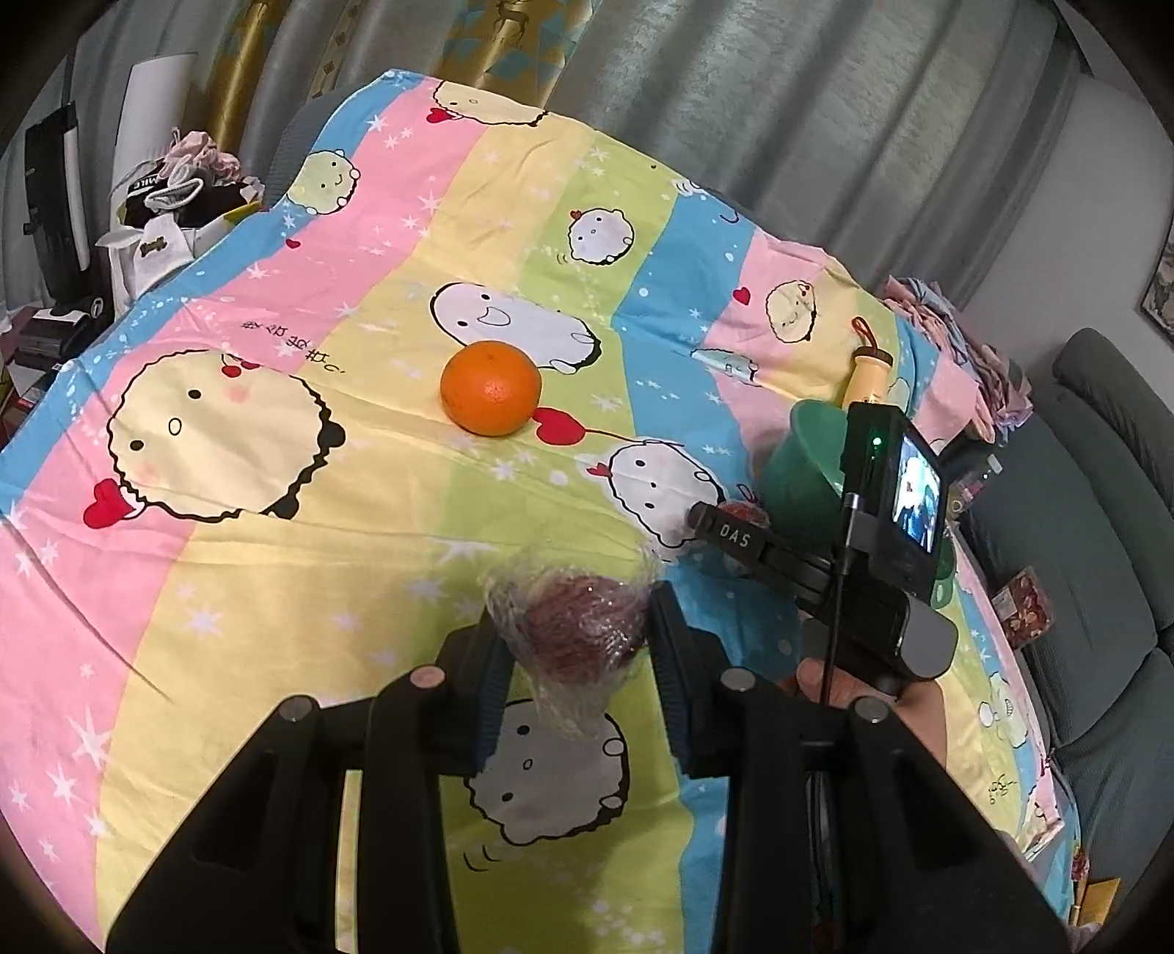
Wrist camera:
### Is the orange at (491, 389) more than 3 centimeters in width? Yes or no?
yes

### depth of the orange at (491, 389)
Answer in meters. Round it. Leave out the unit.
0.26

